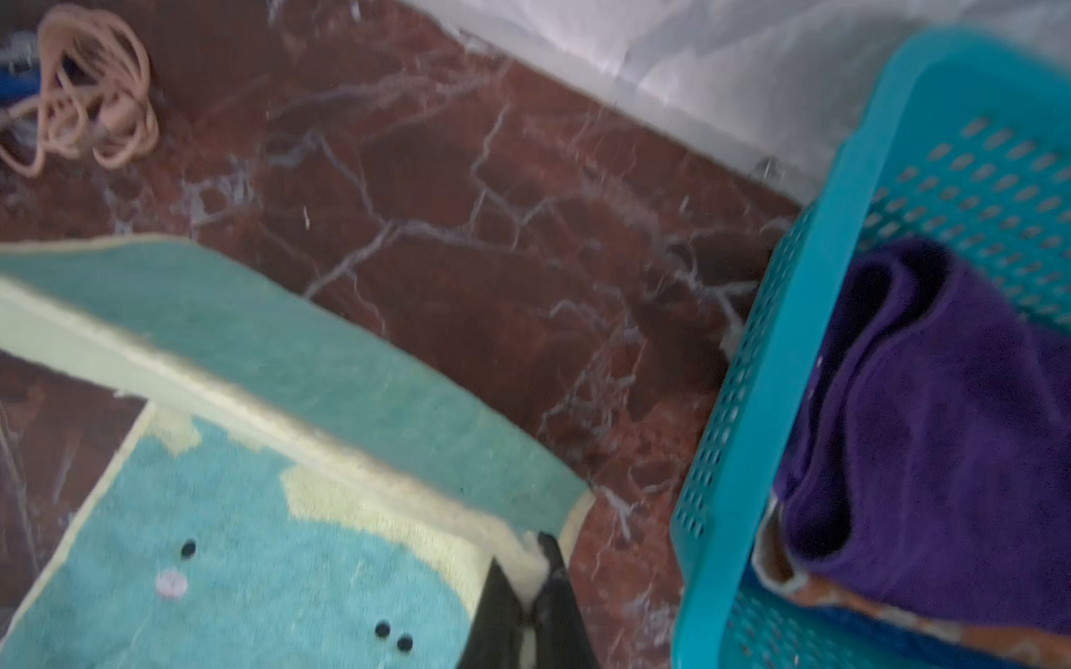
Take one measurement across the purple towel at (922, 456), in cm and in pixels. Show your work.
Real size ≈ 16.0 cm
Edges: (922, 241), (922, 614)
Size in pixels = 614 − 241 = 373 px
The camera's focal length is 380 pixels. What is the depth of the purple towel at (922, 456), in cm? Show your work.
Depth = focal length × real size ÷ size in pixels = 380 × 16.0 ÷ 373 = 16.3 cm
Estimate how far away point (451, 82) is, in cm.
25.3
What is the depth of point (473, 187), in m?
0.243
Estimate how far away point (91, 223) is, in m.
0.233
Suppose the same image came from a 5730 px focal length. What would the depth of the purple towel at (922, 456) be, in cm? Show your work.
Depth = focal length × real size ÷ size in pixels = 5730 × 16.0 ÷ 373 = 245.8 cm
